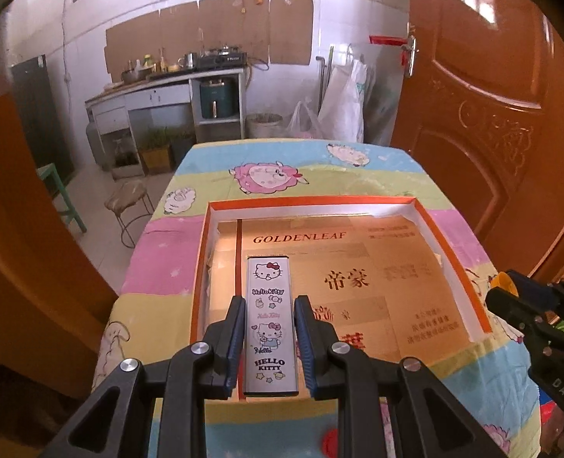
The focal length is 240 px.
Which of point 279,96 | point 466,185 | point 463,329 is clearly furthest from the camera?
point 279,96

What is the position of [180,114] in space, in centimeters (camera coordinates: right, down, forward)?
(-77.6, -90.6, 156.8)

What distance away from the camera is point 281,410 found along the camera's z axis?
149 millimetres

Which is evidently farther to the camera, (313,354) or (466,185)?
(466,185)

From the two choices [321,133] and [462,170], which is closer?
[462,170]

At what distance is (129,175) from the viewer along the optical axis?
5.318 feet

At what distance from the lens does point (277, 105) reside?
1774 mm

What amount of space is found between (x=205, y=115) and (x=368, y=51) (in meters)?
1.41

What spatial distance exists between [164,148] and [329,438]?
182.2 cm

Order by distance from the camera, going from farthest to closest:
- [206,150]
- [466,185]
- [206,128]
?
[206,128]
[466,185]
[206,150]

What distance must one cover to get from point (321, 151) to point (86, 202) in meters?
1.87

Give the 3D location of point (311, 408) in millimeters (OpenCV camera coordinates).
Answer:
(26, 144, 150)

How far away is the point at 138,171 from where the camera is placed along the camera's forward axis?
1613 millimetres

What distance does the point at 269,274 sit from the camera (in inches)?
5.03

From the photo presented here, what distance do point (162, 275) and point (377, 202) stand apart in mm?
292

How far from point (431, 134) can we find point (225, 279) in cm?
85.4

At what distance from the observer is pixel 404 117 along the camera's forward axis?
0.83m

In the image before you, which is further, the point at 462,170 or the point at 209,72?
the point at 209,72

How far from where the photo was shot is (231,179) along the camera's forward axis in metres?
0.39

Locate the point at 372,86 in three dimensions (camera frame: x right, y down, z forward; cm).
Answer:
(62.3, -97.5, 131.3)

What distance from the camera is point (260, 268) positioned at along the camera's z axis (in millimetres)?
130

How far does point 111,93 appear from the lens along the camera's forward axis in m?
1.11

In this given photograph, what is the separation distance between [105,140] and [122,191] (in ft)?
2.74
